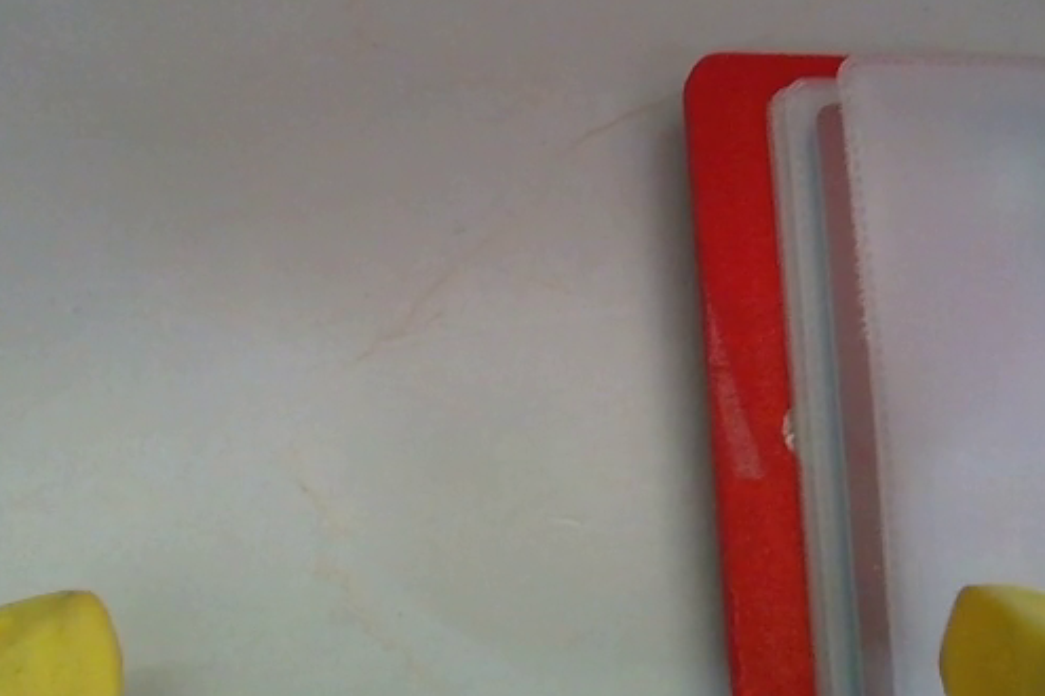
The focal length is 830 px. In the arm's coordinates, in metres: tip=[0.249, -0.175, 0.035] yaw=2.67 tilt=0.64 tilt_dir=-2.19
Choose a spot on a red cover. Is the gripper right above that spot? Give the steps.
Red cover: pixel (731, 87)
Spot straight below the gripper: (511, 604)
Error right in the picture ≈ 0.033 m
Error up in the picture ≈ 0.074 m
Picture right, in the arm's axes = (cos(yaw), sin(yaw)) = (cos(2.67), sin(2.67)) = (-0.891, 0.454)
Picture up, in the arm's axes = (-sin(yaw), cos(yaw)) = (-0.454, -0.891)
Move = error right · picture right + error up · picture up = 0.033 · (-0.891, 0.454) + 0.074 · (-0.454, -0.891) = (-0.063, -0.051) m
Target = tip + move = (0.249, -0.175) + (-0.063, -0.051) = (0.186, -0.226) m
Length of the move = √((-0.063)² + (-0.051)²) = 0.081 m
Lined up (within 0.02 m)? 0.081 ≥ 0.02, so no
